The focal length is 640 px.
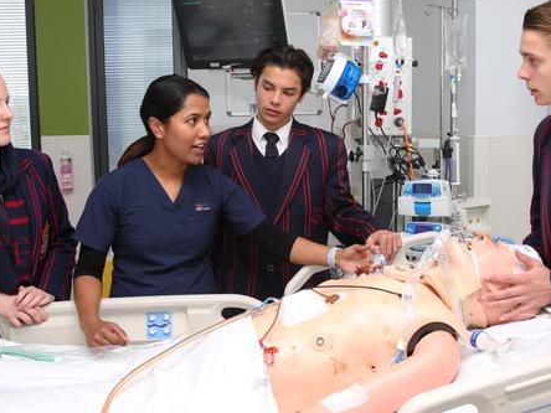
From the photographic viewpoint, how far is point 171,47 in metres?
4.37

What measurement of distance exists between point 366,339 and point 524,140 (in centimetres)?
259

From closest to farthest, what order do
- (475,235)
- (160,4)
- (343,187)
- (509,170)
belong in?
(475,235)
(343,187)
(509,170)
(160,4)

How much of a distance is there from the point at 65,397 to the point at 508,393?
0.87 metres

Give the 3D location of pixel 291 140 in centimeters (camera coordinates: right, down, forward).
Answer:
(5, -23, 228)

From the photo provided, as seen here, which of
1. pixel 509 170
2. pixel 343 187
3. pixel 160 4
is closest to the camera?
pixel 343 187

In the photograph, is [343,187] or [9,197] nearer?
[9,197]

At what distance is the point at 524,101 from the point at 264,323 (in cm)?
267

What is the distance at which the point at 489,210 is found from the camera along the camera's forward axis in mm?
3364

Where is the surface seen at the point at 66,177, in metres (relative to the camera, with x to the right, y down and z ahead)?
(-1.37, -0.19, 4.22)

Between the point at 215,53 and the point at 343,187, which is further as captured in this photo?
the point at 215,53

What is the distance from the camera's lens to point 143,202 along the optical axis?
192 centimetres

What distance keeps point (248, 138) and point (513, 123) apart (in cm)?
194

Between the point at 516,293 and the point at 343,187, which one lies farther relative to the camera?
the point at 343,187

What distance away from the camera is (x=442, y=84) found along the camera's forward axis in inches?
130

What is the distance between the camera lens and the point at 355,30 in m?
2.73

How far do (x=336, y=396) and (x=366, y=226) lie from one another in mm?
1072

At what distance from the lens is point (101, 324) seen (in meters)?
1.72

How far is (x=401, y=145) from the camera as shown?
3.13 meters

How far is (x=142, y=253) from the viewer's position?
1920 mm

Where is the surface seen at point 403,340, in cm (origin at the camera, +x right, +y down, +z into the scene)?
(27, 29, 139)

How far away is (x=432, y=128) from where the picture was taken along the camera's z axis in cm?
405

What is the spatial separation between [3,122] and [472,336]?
4.48 feet
